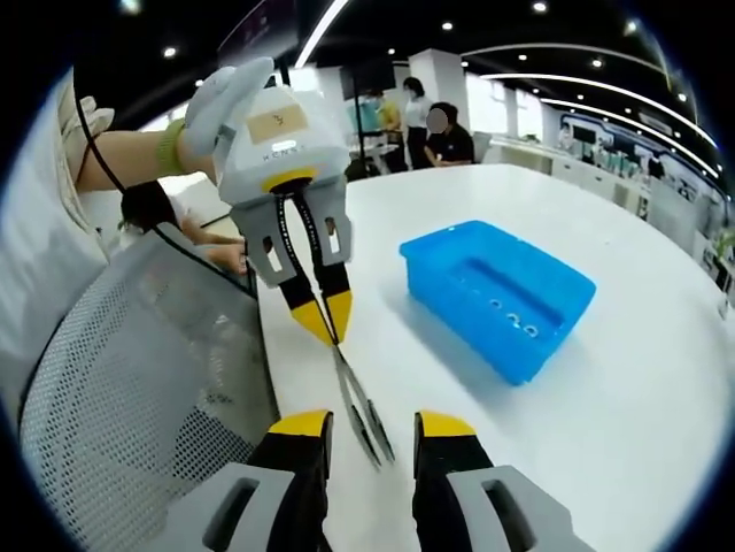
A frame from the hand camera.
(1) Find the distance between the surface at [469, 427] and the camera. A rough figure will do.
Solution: about 8cm
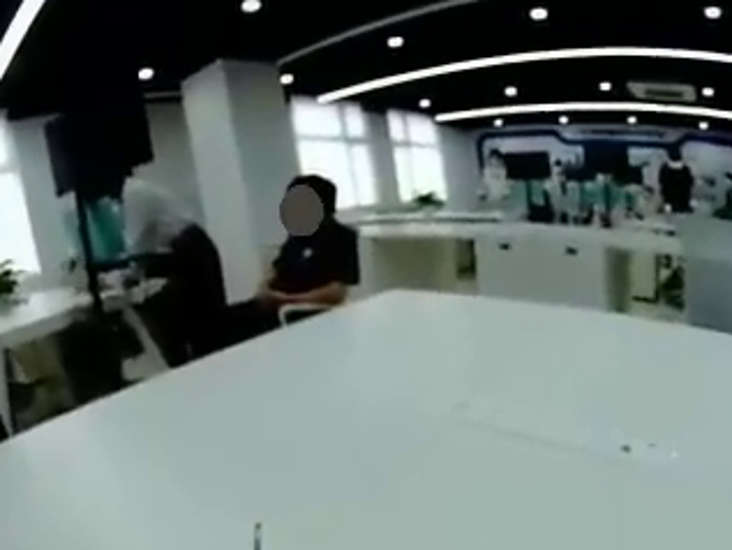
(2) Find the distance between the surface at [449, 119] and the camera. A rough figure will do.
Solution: about 630cm
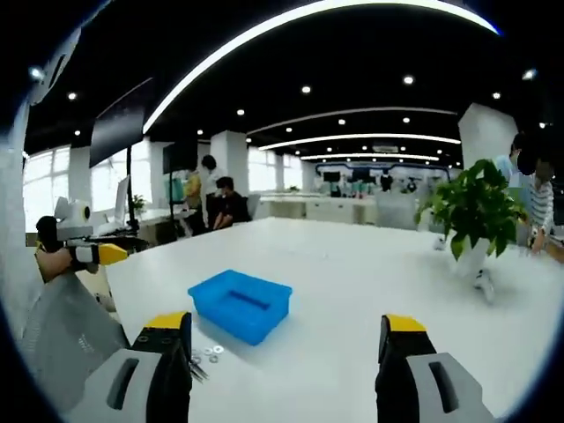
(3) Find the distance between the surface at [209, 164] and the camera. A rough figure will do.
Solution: about 250cm
